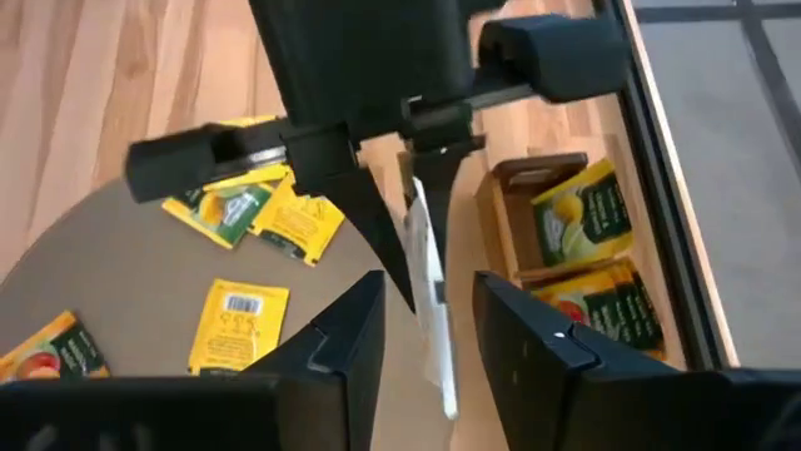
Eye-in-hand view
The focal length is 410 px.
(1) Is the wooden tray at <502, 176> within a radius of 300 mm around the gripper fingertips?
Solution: yes
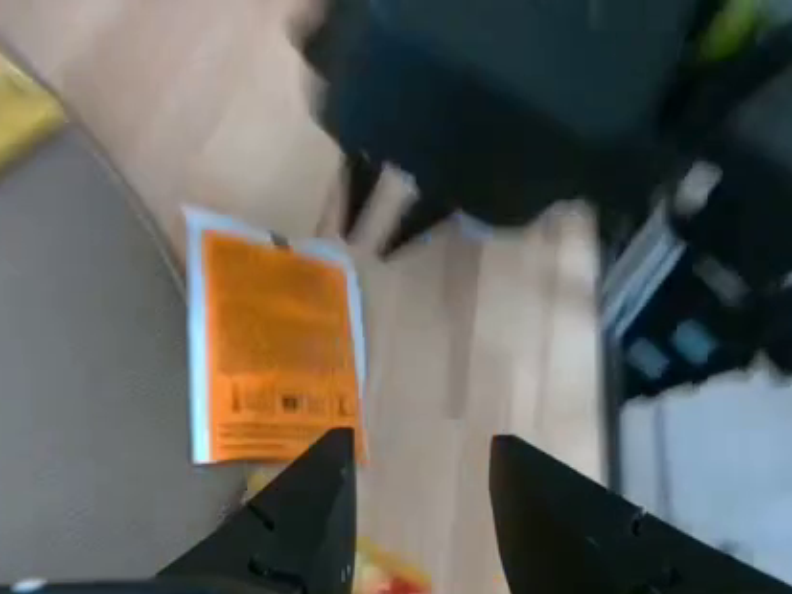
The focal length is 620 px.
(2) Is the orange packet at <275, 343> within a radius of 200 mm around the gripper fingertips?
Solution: yes
